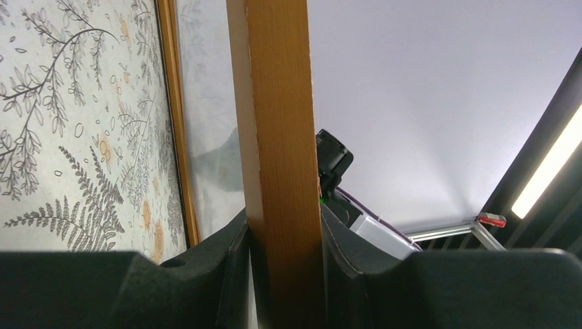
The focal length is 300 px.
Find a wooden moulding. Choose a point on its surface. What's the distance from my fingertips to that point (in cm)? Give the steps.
Where the fingertips would meet: pixel (288, 205), depth ≈ 14.9 cm
Wooden moulding: pixel (268, 22), depth ≈ 8.7 cm
Forward = object depth − fingertip depth = 8.7 − 14.9 = -6.2 cm
Right of the fingertips ≈ -0.5 cm
Down from the fingertips ≈ -6.2 cm
Total distance = √(forward² + right² + down²) = √((-6.2)² + (-0.5)² + (-6.2)²) = 8.8 cm
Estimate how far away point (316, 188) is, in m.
0.097
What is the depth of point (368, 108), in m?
0.707
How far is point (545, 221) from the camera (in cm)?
191.2
